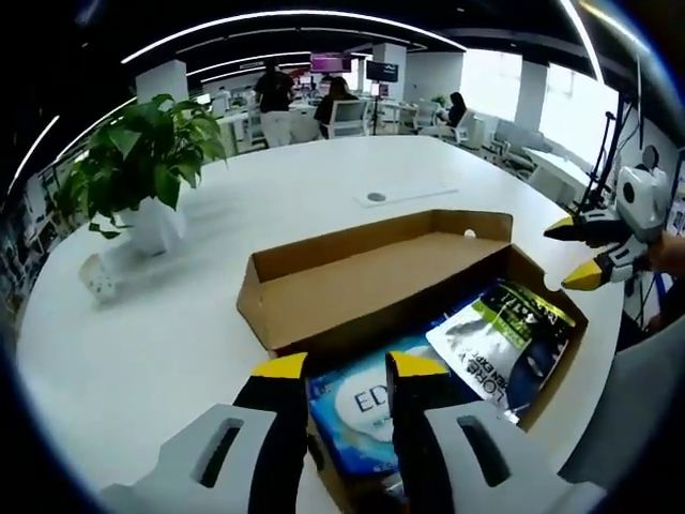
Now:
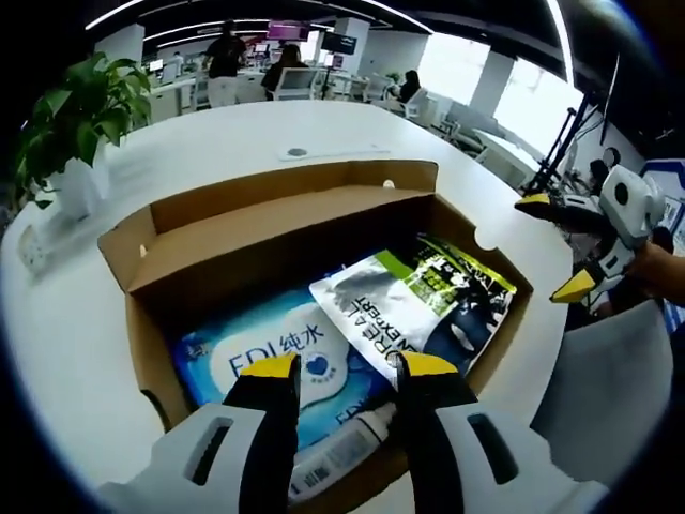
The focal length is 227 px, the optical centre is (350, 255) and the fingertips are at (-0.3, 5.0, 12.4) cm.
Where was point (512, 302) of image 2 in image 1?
[571, 334]
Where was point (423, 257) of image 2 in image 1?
[505, 302]
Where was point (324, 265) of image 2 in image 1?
[430, 313]
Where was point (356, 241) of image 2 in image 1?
[454, 292]
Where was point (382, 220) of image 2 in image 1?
[471, 272]
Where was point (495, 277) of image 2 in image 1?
[558, 314]
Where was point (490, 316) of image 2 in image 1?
[555, 347]
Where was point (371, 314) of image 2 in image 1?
[472, 353]
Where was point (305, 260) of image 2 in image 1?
[413, 311]
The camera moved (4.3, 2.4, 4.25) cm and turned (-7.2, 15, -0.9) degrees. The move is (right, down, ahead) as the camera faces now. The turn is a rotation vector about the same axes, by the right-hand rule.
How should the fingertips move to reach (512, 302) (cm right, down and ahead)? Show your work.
Same point in image 1: (571, 334)
Lens distortion: too large to triangulate
Depth by eye ≈ 17.5 cm
Right of the camera ≈ 15.7 cm
Down from the camera ≈ 4.6 cm
From the fingertips = (right, down, depth) − fingertips = (15.7, 4.6, 17.5) − (-0.3, 5.0, 12.4) = (16.0, -0.4, 5.1) cm
Between the fingers? no
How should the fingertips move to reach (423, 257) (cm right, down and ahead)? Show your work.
Same point in image 1: (505, 302)
Lens distortion: too large to triangulate
Depth by eye ≈ 19.9 cm
Right of the camera ≈ 6.6 cm
Down from the camera ≈ 0.2 cm
From the fingertips = (right, down, depth) − fingertips = (6.6, 0.2, 19.9) − (-0.3, 5.0, 12.4) = (6.9, -4.8, 7.5) cm
Between the fingers? no
